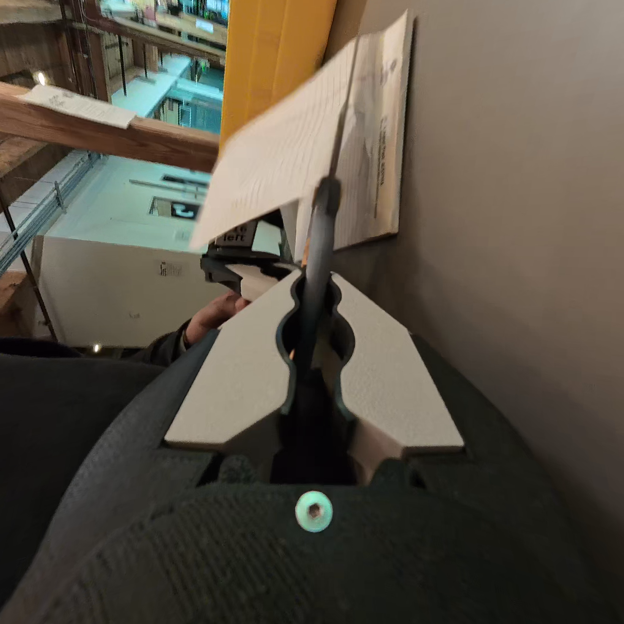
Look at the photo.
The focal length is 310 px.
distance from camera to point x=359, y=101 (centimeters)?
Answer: 19.7 centimeters
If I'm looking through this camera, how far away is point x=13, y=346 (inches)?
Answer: 14.4 inches
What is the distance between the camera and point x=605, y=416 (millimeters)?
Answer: 81 millimeters
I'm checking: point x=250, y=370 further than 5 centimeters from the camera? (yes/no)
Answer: yes
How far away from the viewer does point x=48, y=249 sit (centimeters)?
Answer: 374.2 centimeters
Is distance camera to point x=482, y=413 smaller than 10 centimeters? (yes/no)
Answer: yes
